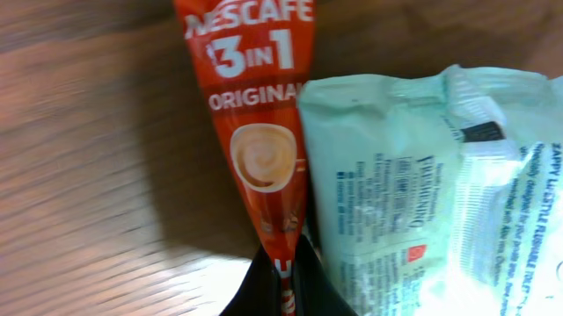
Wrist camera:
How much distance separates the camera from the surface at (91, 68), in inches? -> 2.9 in
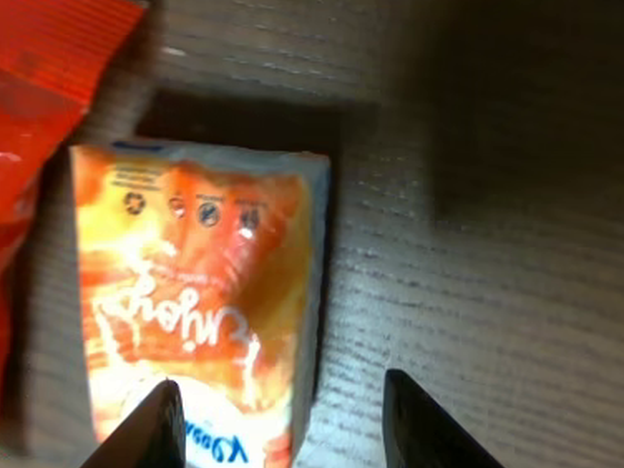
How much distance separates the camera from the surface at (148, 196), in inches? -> 4.1 in
